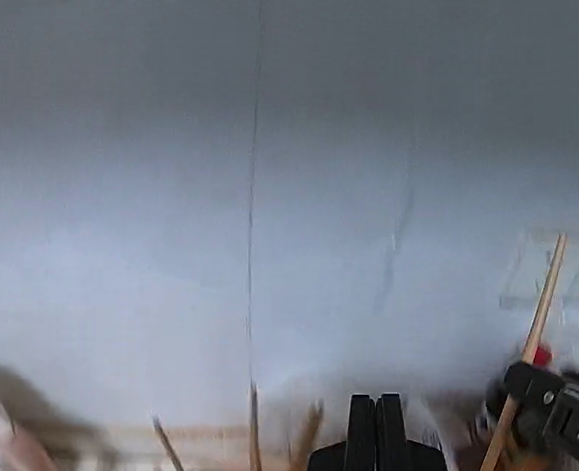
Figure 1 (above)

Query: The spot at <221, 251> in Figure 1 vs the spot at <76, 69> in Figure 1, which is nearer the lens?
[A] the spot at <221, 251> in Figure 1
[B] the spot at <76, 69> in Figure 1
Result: B
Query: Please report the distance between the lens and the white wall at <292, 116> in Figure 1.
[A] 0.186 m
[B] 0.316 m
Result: B
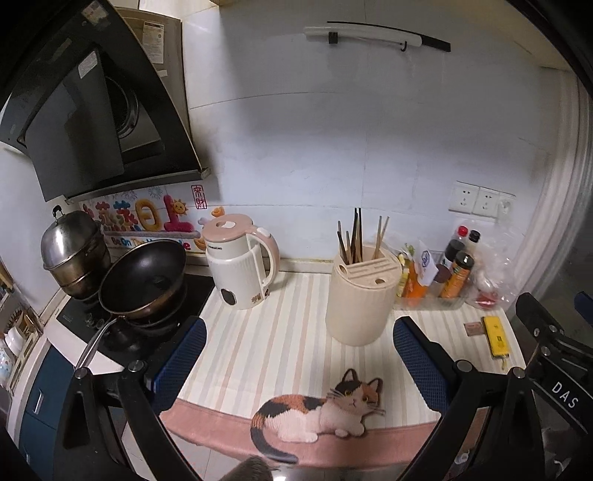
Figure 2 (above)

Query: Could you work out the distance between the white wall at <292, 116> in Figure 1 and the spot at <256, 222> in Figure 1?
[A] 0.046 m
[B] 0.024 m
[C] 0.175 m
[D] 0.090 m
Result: D
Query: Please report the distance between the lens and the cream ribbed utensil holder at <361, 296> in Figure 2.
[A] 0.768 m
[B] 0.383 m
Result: B
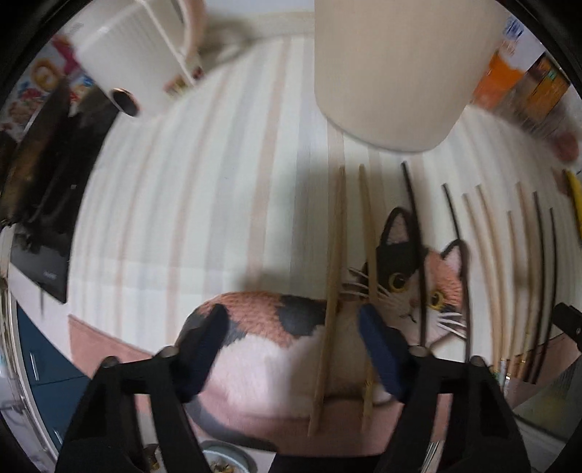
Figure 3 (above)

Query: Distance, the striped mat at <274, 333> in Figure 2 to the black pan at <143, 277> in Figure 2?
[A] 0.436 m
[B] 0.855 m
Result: A
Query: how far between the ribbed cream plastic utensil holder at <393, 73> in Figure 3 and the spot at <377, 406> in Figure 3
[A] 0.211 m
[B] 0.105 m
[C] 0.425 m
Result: A
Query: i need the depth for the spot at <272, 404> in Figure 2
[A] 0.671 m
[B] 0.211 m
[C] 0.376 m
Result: C
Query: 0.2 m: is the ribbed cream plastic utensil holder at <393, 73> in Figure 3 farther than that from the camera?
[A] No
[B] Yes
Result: A
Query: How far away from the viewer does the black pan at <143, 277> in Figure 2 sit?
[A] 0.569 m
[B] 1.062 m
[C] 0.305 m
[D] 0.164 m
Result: A
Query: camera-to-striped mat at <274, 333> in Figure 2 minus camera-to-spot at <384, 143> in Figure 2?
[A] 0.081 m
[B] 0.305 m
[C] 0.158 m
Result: A
